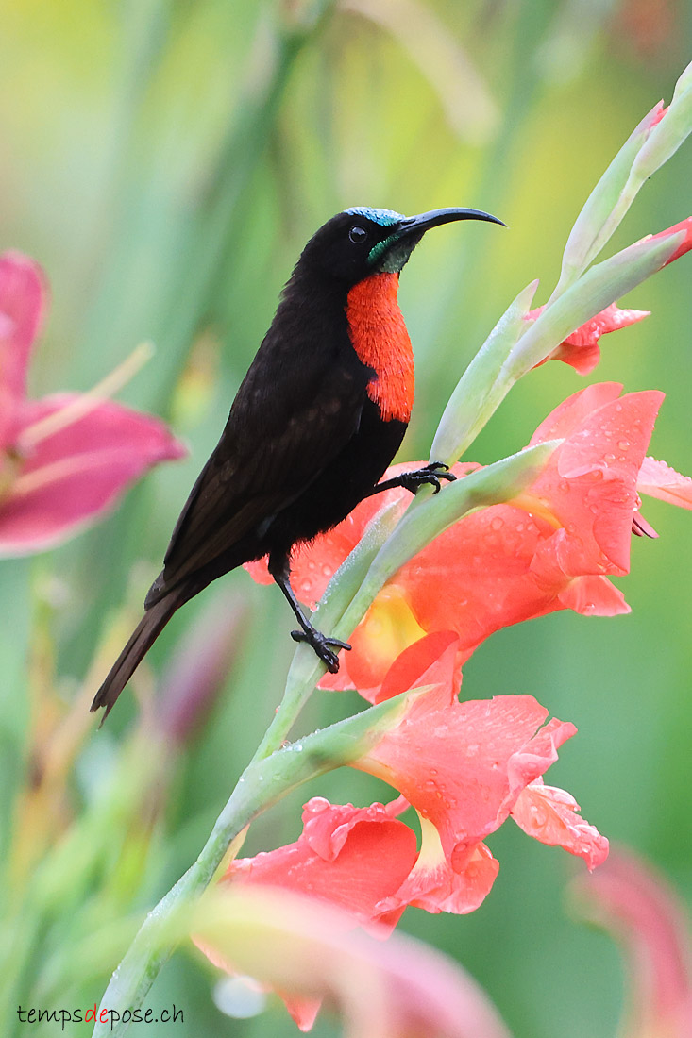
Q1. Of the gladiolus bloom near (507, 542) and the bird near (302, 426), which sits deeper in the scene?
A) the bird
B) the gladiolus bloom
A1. A)

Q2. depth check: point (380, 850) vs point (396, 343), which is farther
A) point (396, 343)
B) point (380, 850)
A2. A)

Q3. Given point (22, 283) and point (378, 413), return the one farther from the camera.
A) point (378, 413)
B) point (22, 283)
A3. A)

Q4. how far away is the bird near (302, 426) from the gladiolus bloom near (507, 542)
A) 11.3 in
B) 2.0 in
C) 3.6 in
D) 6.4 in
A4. C)

